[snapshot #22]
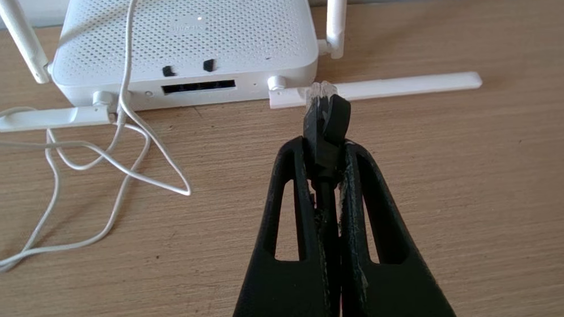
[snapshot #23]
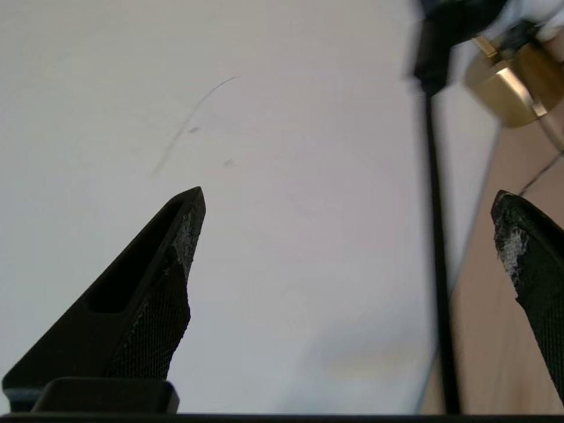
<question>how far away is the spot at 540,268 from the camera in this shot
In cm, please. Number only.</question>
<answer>8.6</answer>
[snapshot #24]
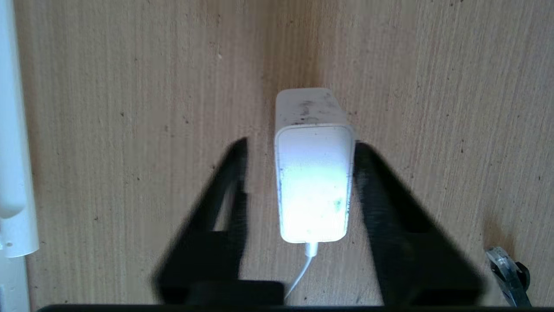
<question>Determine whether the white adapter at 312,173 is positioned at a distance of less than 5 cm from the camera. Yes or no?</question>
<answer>no</answer>
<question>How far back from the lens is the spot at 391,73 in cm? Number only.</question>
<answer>15.0</answer>
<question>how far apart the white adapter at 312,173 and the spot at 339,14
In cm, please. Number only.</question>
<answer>9.2</answer>
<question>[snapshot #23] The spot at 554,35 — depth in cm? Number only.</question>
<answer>62.7</answer>
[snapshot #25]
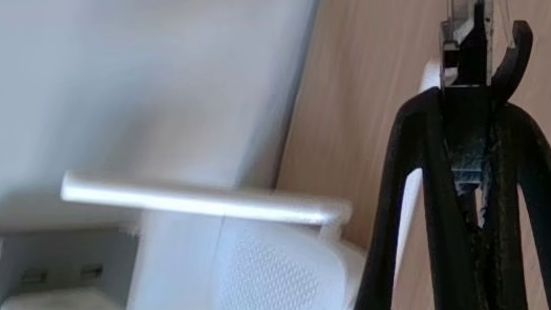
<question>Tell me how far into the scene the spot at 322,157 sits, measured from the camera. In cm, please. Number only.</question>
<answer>46.6</answer>
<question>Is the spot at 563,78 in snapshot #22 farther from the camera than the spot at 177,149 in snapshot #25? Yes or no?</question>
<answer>no</answer>
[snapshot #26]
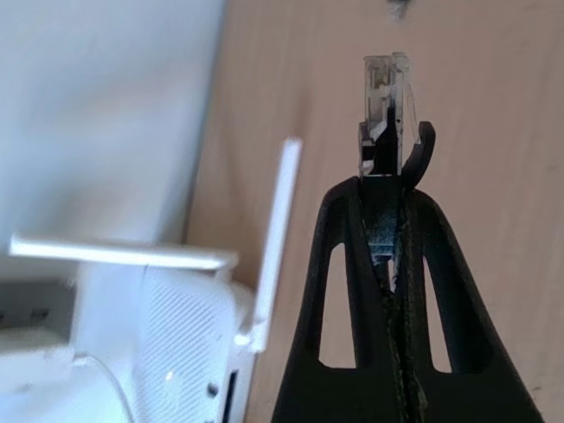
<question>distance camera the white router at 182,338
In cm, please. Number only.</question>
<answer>49.0</answer>
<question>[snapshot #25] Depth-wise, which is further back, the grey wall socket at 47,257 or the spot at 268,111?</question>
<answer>spot at 268,111</answer>
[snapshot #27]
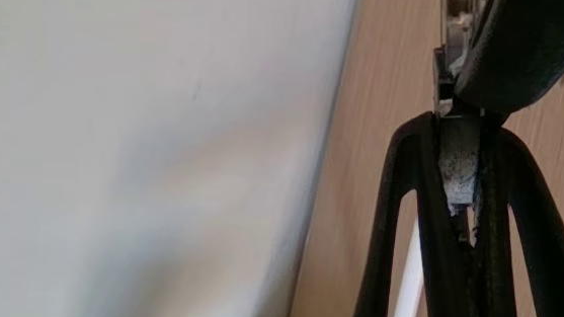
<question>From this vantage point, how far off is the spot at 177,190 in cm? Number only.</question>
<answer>45.6</answer>
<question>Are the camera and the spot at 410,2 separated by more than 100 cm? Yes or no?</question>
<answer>no</answer>
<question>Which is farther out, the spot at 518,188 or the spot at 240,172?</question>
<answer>spot at 240,172</answer>
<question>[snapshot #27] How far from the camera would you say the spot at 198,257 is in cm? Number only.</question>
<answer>47.3</answer>
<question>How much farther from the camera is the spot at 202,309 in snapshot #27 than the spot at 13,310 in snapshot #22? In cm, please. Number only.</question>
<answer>24.6</answer>
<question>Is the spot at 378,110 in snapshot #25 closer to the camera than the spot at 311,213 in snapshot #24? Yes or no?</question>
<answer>no</answer>
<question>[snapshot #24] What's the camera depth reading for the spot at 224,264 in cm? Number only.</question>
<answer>7.3</answer>
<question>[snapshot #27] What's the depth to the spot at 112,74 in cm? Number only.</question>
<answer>41.9</answer>
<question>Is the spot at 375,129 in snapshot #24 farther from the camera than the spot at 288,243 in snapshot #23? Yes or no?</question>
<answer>no</answer>
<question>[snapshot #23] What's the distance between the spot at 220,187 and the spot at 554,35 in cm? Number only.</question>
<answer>64.7</answer>
